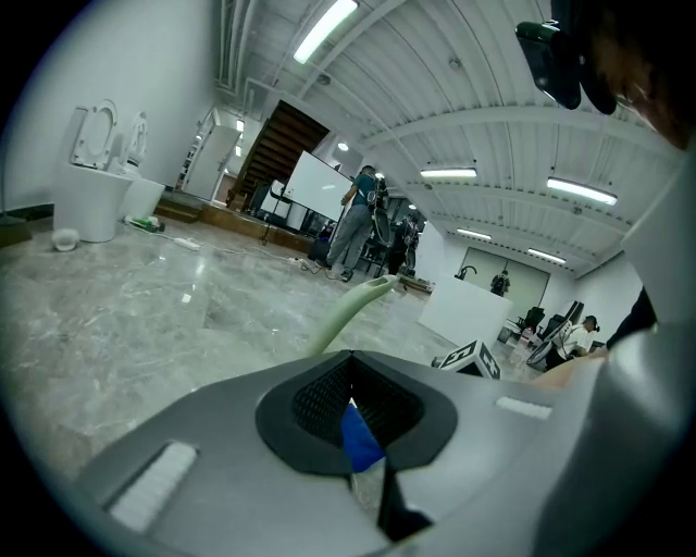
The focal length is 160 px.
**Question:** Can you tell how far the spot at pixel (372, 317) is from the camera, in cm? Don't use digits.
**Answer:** one hundred twenty-three centimetres

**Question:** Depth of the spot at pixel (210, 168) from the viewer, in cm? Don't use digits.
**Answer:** two hundred seventy-three centimetres

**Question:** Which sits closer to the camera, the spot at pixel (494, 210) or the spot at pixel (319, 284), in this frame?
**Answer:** the spot at pixel (319, 284)

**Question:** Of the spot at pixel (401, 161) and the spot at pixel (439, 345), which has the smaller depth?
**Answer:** the spot at pixel (439, 345)

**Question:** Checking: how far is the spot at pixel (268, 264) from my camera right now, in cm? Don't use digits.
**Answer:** one hundred forty-two centimetres

